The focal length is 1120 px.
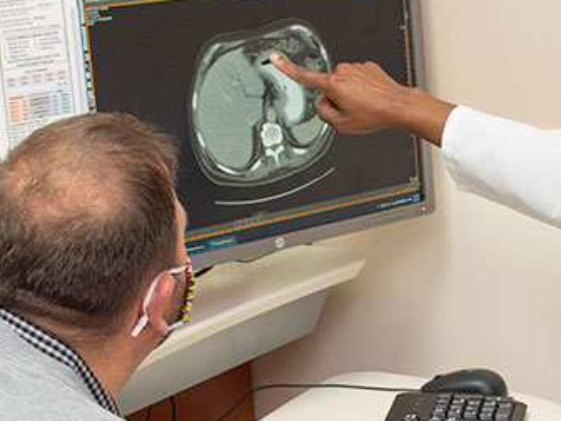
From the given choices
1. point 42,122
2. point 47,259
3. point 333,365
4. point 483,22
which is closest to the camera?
point 47,259

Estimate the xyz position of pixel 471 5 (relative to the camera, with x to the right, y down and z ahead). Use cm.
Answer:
(32, -34, 183)

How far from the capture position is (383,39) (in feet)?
5.83

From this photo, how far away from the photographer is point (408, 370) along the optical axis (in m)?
2.05

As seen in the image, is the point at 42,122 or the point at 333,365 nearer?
the point at 42,122

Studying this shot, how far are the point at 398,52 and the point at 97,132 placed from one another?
87cm

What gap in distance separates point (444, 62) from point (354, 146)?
0.81 feet

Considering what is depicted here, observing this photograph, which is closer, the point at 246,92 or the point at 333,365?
the point at 246,92

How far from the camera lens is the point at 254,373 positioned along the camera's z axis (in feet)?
7.48

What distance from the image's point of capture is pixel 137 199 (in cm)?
99

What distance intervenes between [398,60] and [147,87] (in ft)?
1.44

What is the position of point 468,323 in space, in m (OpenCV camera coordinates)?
(0.33, 0.20, 1.95)

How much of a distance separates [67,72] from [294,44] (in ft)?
1.19

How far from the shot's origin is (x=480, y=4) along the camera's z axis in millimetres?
1822

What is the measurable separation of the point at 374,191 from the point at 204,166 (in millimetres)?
315

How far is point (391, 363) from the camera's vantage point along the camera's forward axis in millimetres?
2066

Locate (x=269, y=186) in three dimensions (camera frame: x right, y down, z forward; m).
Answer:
(-0.02, -0.04, 1.69)

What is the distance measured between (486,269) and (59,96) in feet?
2.60

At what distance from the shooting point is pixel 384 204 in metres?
1.82

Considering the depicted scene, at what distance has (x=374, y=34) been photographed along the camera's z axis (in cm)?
177

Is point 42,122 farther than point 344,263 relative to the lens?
No

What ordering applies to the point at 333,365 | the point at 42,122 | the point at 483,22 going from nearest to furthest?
the point at 42,122
the point at 483,22
the point at 333,365

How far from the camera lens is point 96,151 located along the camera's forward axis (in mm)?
990
